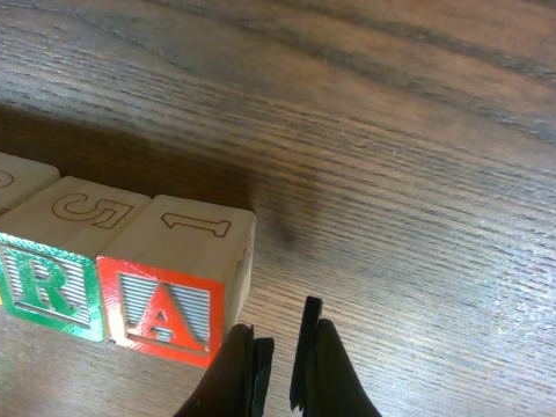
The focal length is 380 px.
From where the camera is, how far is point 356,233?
0.102 meters

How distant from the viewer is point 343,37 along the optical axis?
79mm

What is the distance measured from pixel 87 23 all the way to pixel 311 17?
53 millimetres

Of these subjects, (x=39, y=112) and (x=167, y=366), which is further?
(x=167, y=366)

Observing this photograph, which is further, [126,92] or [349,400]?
[126,92]

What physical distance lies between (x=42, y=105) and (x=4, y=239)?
38 mm

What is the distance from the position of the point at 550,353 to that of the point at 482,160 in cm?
6.5

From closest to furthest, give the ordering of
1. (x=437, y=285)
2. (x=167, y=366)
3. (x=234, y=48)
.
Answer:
(x=234, y=48)
(x=437, y=285)
(x=167, y=366)

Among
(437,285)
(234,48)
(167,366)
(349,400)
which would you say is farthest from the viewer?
(167,366)

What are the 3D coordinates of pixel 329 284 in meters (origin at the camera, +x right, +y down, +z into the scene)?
(0.015, 0.022, 0.112)

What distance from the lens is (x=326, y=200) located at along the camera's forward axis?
0.098m

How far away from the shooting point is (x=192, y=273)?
0.265ft

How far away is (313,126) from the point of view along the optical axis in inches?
3.52

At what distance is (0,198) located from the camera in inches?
3.58

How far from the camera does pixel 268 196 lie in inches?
3.97

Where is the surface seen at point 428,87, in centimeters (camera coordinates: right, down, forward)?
(3.2, -2.6, 8.1)

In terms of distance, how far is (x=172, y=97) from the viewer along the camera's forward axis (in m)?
0.092

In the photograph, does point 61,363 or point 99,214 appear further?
point 61,363

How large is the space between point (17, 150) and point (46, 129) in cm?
1.4

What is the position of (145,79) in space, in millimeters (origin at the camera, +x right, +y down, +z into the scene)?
(-33, -32, 91)

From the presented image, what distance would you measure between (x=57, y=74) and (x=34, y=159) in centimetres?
2.9

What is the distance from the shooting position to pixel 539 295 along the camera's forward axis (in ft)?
0.334

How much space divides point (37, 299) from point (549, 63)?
0.416 ft
